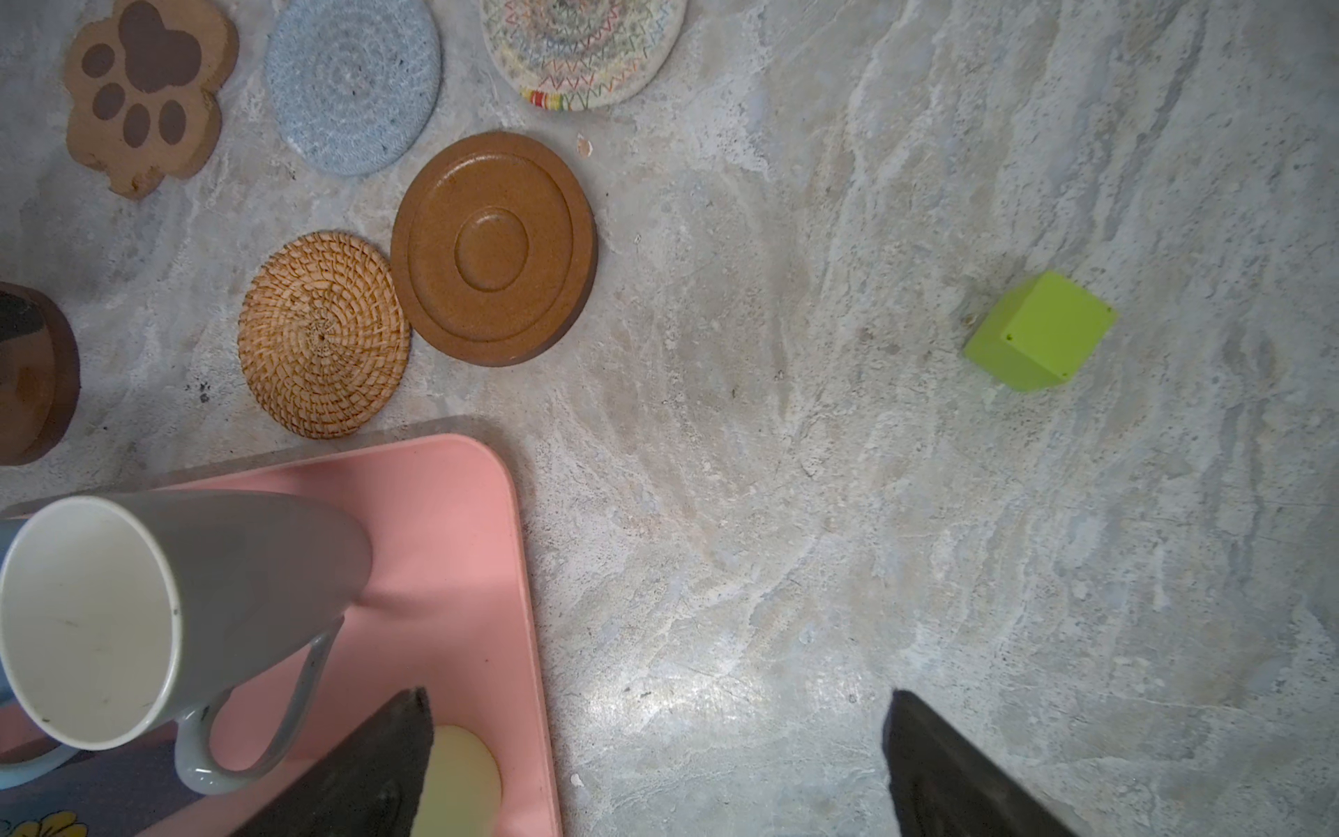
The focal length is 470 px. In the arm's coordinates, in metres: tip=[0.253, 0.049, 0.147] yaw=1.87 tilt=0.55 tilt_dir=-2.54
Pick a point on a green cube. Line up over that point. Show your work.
Green cube: at (1039, 335)
Where the gripper would land: (700, 570)
Offset right in the picture ≈ 0.130 m
Offset up in the picture ≈ 0.095 m
Picture right, in the arm's axes = (cos(yaw), sin(yaw)) = (cos(1.87), sin(1.87)) = (-0.295, 0.956)
Picture up, in the arm's axes = (-sin(yaw), cos(yaw)) = (-0.956, -0.295)
Move = offset right × picture right + offset up × picture up = 0.130 × (-0.295, 0.956) + 0.095 × (-0.956, -0.295) = (-0.129, 0.096) m
Target = tip + move = (0.253, 0.049) + (-0.129, 0.096) = (0.124, 0.145) m
Distance to move = √((-0.129)² + 0.096²) = 0.161 m
Lined up before the move (within 0.02 m)? 0.161 ≥ 0.02, so no
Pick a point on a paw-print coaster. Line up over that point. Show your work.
Paw-print coaster: at (150, 62)
Where the gripper would land: (700, 570)
Offset right in the picture ≈ -0.331 m
Offset up in the picture ≈ 0.273 m
Picture right, in the arm's axes = (cos(yaw), sin(yaw)) = (cos(1.87), sin(1.87)) = (-0.295, 0.956)
Picture up, in the arm's axes = (-sin(yaw), cos(yaw)) = (-0.956, -0.295)
Move = offset right × picture right + offset up × picture up = -0.331 × (-0.295, 0.956) + 0.273 × (-0.956, -0.295) = (-0.163, -0.397) m
Target = tip + move = (0.253, 0.049) + (-0.163, -0.397) = (0.090, -0.348) m
Distance to move = √((-0.163)² + (-0.397)²) = 0.429 m
Lined up before the move (within 0.02 m)? 0.429 ≥ 0.02, so no
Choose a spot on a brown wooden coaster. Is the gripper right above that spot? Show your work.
Brown wooden coaster: at (495, 224)
Where the gripper would land: (700, 570)
Offset right in the picture ≈ -0.105 m
Offset up in the picture ≈ 0.162 m
Picture right, in the arm's axes = (cos(yaw), sin(yaw)) = (cos(1.87), sin(1.87)) = (-0.295, 0.956)
Picture up, in the arm's axes = (-sin(yaw), cos(yaw)) = (-0.956, -0.295)
Move = offset right × picture right + offset up × picture up = -0.105 × (-0.295, 0.956) + 0.162 × (-0.956, -0.295) = (-0.124, -0.148) m
Target = tip + move = (0.253, 0.049) + (-0.124, -0.148) = (0.129, -0.099) m
Distance to move = √((-0.124)² + (-0.148)²) = 0.193 m
Lined up (within 0.02 m)? 0.193 ≥ 0.02, so no
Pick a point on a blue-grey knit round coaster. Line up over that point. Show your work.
Blue-grey knit round coaster: at (356, 54)
Where the gripper would land: (700, 570)
Offset right in the picture ≈ -0.191 m
Offset up in the picture ≈ 0.259 m
Picture right, in the arm's axes = (cos(yaw), sin(yaw)) = (cos(1.87), sin(1.87)) = (-0.295, 0.956)
Picture up, in the arm's axes = (-sin(yaw), cos(yaw)) = (-0.956, -0.295)
Move = offset right × picture right + offset up × picture up = -0.191 × (-0.295, 0.956) + 0.259 × (-0.956, -0.295) = (-0.191, -0.259) m
Target = tip + move = (0.253, 0.049) + (-0.191, -0.259) = (0.062, -0.210) m
Distance to move = √((-0.191)² + (-0.259)²) = 0.322 m
Lined up before the move (within 0.02 m)? 0.322 ≥ 0.02, so no
